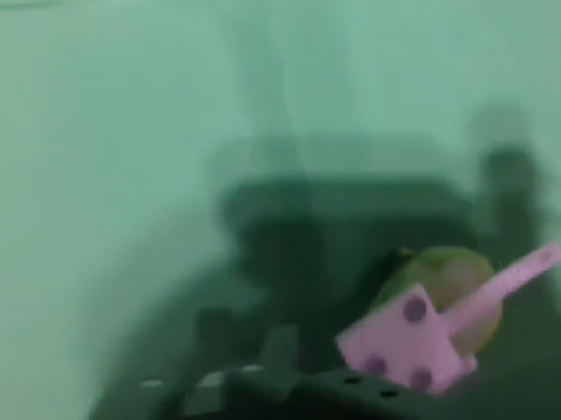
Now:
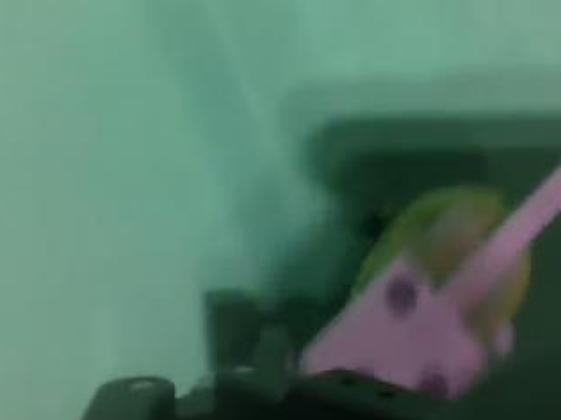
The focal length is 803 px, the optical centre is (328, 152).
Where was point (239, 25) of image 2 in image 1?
[304, 110]
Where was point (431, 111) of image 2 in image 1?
[431, 199]
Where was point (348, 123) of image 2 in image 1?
[369, 197]
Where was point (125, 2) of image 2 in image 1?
[226, 78]
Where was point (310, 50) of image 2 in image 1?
[352, 138]
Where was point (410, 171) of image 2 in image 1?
[408, 241]
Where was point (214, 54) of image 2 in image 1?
[282, 127]
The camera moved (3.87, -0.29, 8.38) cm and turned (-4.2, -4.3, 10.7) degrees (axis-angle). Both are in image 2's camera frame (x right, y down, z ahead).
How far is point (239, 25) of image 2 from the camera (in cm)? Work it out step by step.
Match in image 1: (304, 110)
Lens distortion: small
Corrected for the turn = (304, 110) rotated by (4.2, 4.3, -10.7) degrees = (351, 51)
Disparity in x = 351 − 239 = 112 px
Pixels from centre = 351 − 328 = 23 px
Depth = (focal length × move right − pixels from centre × move ahead) ÷ disparity = (803 × 3.87 − 23 × 8.38) ÷ 112 = (3107.61 − 192.74) ÷ 112 = 2914.87 ÷ 112 = 26.0 cm
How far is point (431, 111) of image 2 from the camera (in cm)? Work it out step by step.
Match in image 1: (431, 199)
Lens distortion: small
Corrected for the turn = (431, 199) rotated by (4.2, 4.3, -10.7) degrees = (494, 115)
Disparity in x = 494 − 431 = 63 px
Pixels from centre = 494 − 328 = 166 px
Depth = (focal length × move right − pixels from centre × move ahead) ÷ disparity = (803 × 3.87 − 166 × 8.38) ÷ 63 = (3107.61 − 1391.08) ÷ 63 = 1716.53 ÷ 63 = 27.2 cm
